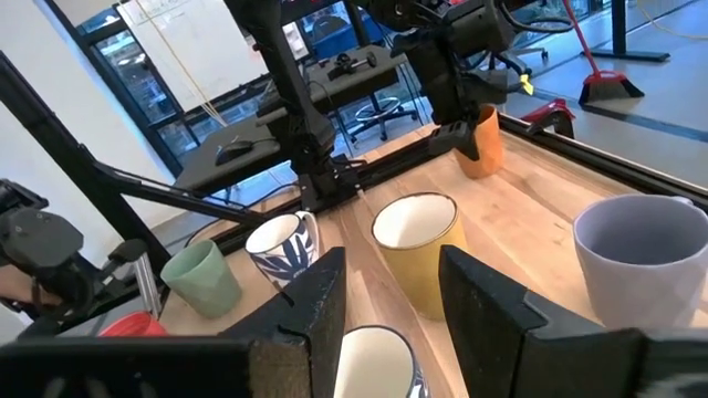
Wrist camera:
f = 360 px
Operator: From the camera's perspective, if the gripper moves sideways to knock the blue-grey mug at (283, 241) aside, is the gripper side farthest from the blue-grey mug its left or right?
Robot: right
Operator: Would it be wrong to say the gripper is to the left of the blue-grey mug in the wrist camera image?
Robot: yes
